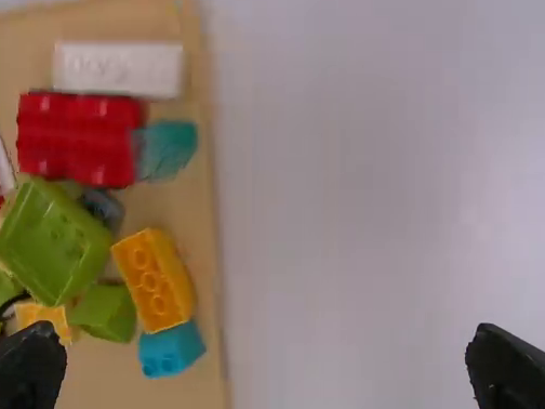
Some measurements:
**I'm the arm. In my wrist camera, how far is the white brick at x=118, y=69 above or below where I'm pointing? Report lengths in mm.**
25 up

**Closer to the TCP: the orange-yellow brick at x=155, y=279 or the green block?**
orange-yellow brick

**what in-plane offset gets the end effector aligned with the blue brick at x=171, y=351 in the wrist cam view
Report lengths in mm.**
58 to the left and 135 down

**Given the gripper's current pointing direction, how far ahead of the fingertips is the white brick at x=118, y=69? Report lengths in mm. Leave out the unit.**
208

**90 millimeters forward along the gripper axis — would that still leave it short of the blue brick at x=171, y=351?**
yes

**Is the white brick at x=118, y=69 located at the right of the gripper, in this picture?**
no

